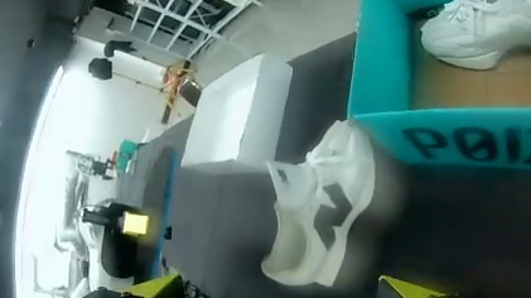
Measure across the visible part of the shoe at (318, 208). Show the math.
Actual size ≈ 24.5 cm
Endpoints: (314, 282), (323, 136)
Apparent size = sqrt((323 - 314)^2 + (282 - 136)^2) = 146 px
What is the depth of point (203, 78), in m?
3.798
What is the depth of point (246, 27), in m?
3.080
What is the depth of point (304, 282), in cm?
40.9
